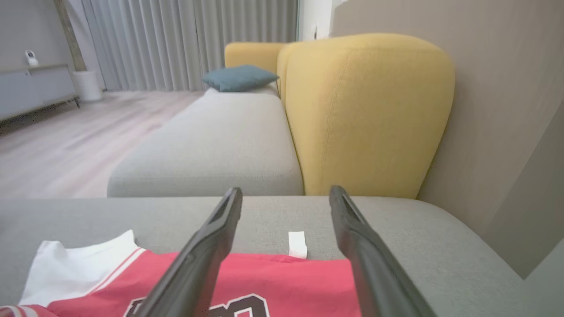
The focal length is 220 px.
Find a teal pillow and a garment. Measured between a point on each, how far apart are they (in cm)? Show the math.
Teal pillow: pixel (241, 78), depth ≈ 156.3 cm
Garment: pixel (93, 281), depth ≈ 26.8 cm
Offset in the image plane ≈ 84.2 cm
Depth offset = 156.3 - 26.8 = 129.5 cm
Total distance = √(offset in the image plane² + depth offset²) = √(84.2² + 129.5²) = 154.5 cm
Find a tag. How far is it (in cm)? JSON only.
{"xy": [296, 237], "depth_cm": 34.6}
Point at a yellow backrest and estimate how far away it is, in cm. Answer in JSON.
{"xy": [367, 82], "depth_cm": 44.0}
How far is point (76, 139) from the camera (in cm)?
165.9
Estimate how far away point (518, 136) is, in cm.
36.6
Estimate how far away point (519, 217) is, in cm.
41.6
